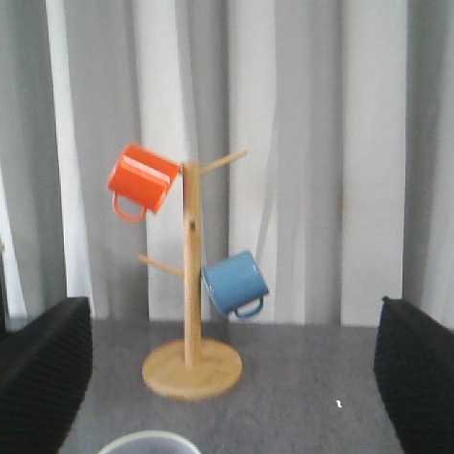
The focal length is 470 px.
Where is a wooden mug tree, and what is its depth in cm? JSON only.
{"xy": [194, 367], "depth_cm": 63.5}
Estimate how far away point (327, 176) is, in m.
0.713
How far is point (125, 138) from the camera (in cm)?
72.8
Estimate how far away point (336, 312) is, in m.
0.789
